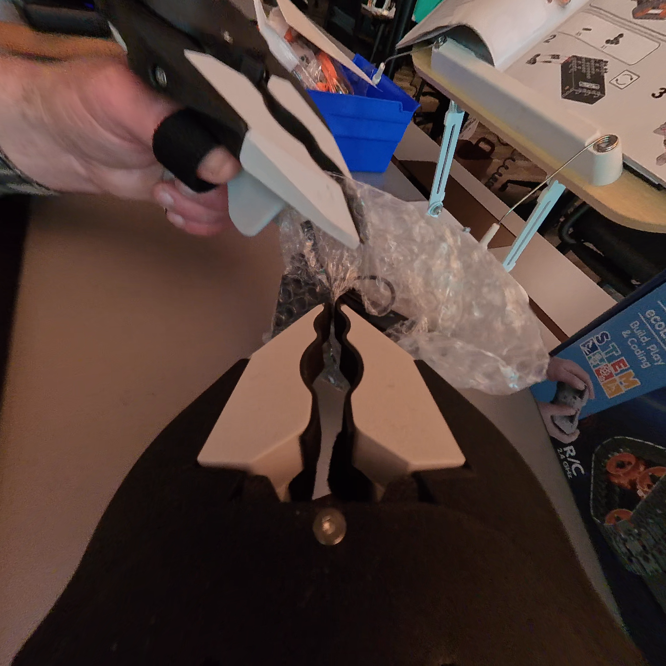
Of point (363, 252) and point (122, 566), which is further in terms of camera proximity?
point (363, 252)

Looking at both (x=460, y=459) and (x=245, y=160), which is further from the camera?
(x=245, y=160)

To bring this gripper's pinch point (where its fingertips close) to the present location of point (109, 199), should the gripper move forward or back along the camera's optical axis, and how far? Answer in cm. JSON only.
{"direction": "forward", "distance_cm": 14.8}

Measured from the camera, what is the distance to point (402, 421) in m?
0.07

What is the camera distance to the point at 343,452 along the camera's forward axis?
20.6 centimetres

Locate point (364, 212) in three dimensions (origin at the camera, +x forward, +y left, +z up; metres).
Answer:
(0.135, -0.015, 0.058)

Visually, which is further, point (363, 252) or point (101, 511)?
point (101, 511)

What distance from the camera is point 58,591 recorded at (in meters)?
0.14

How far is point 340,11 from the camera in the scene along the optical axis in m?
1.97

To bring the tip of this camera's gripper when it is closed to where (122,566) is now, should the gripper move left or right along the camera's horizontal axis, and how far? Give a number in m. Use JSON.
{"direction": "left", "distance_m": 0.036}

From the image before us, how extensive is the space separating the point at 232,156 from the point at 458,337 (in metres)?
0.14

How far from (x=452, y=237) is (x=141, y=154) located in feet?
0.57

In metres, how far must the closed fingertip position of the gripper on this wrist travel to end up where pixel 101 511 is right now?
0.18

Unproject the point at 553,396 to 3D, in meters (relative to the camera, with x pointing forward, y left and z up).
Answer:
(0.253, -0.200, -0.058)

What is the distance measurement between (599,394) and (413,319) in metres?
0.19

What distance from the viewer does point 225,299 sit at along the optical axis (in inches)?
10.30

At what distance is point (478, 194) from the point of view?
0.53 meters

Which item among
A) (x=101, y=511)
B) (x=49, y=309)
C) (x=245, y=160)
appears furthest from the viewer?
(x=49, y=309)

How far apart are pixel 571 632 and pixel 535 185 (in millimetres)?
3107

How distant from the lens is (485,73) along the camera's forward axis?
22.7 cm

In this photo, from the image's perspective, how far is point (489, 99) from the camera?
233 mm

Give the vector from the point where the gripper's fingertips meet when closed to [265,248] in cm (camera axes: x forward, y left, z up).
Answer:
(16.0, 7.6, 8.0)

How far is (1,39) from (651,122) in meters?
0.80

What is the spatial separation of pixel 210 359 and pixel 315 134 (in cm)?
17.3

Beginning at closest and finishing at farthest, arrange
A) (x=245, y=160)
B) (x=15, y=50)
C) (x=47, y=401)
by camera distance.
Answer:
(x=245, y=160)
(x=47, y=401)
(x=15, y=50)

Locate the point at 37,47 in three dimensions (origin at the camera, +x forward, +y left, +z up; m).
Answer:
(0.431, 0.455, 0.441)

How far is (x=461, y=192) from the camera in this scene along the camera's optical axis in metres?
0.51
